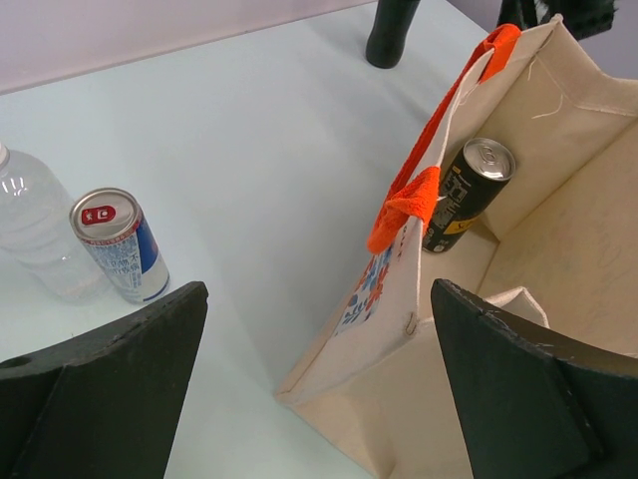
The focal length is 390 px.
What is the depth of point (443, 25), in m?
0.771
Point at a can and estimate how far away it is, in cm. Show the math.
Location: (107, 219)
Edge pixels: (97, 263), (148, 226)
Span in pixels = sqrt((148 - 97)**2 + (263 - 226)**2) = 63 px
Physical span ~ 5.1 cm
Distance from the camera = focal length * physical span / span in pixels = 390 * 5.1 / 63 = 31.6 cm
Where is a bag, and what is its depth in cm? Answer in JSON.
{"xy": [548, 89], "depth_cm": 33.3}
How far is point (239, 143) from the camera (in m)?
0.539
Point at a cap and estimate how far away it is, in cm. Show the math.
Location: (485, 155)
Edge pixels: (465, 146), (514, 171)
Span in pixels = sqrt((514 - 465)**2 + (171 - 146)**2) = 55 px
Physical span ~ 5.3 cm
Distance from the camera = focal length * physical span / span in pixels = 390 * 5.3 / 55 = 37.6 cm
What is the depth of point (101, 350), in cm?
8.3
